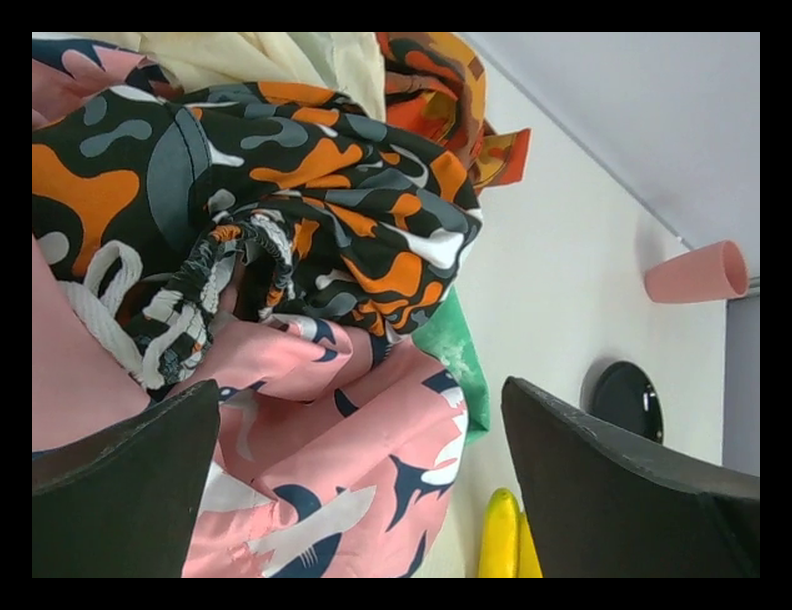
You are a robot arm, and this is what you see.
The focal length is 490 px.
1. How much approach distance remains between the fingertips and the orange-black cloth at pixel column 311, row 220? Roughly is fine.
Roughly 11 centimetres.
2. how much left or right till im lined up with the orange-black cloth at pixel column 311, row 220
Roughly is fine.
Left by 2 centimetres.
